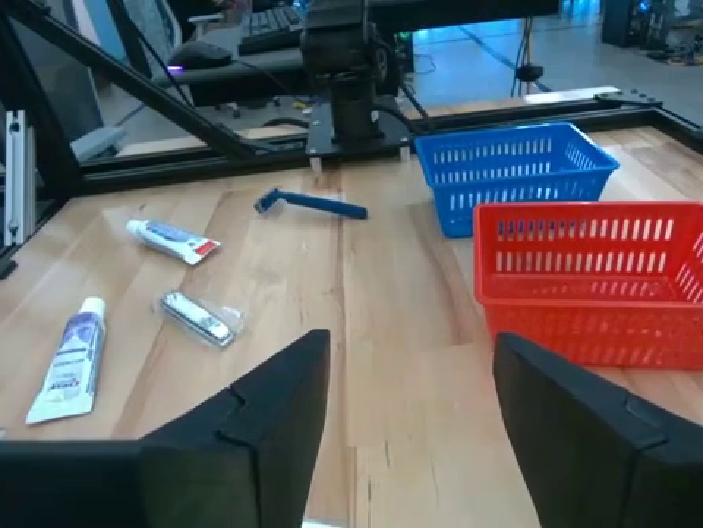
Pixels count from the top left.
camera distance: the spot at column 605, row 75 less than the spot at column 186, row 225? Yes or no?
no

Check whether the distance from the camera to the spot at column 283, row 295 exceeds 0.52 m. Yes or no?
no

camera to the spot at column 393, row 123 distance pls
0.594 m

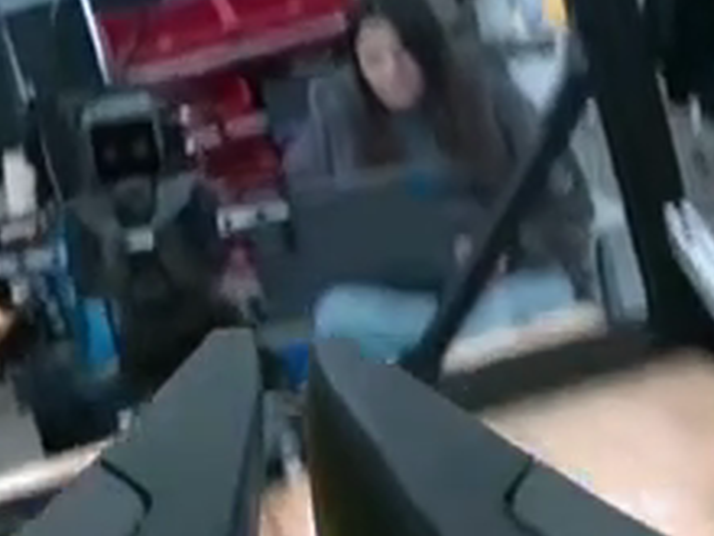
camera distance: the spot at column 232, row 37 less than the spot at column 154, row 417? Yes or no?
no

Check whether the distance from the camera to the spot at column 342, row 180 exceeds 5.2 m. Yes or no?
no

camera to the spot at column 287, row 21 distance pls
4.467 m

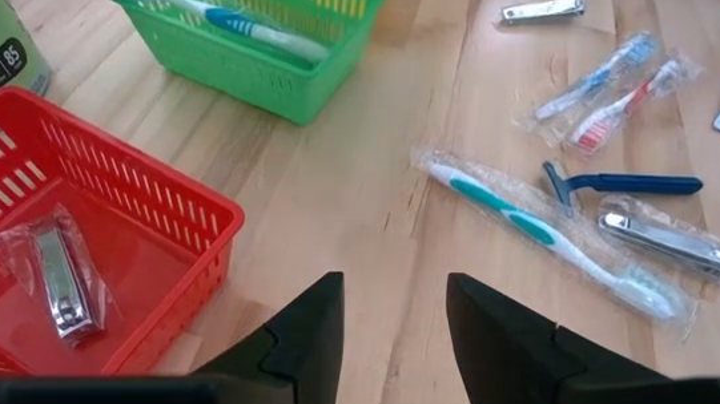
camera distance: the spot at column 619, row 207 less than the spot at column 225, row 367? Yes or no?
no

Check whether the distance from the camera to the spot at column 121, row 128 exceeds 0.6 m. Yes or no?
no

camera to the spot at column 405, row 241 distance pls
0.256 m

